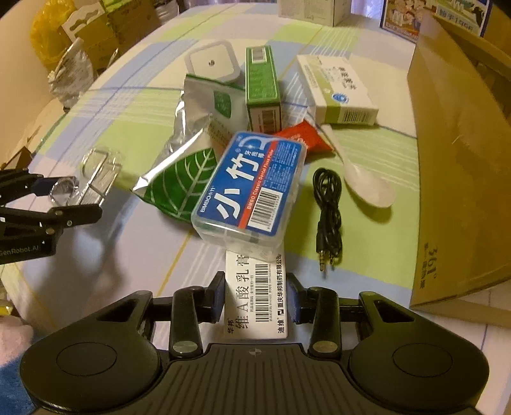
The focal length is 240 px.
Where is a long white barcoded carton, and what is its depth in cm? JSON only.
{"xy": [254, 313], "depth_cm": 12.6}
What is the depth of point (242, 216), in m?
0.135
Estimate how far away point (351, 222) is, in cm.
19.0
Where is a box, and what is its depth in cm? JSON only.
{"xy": [261, 82], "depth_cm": 19.8}
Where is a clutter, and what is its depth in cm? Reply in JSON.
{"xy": [242, 212], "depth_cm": 13.7}
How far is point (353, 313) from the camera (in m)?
0.085
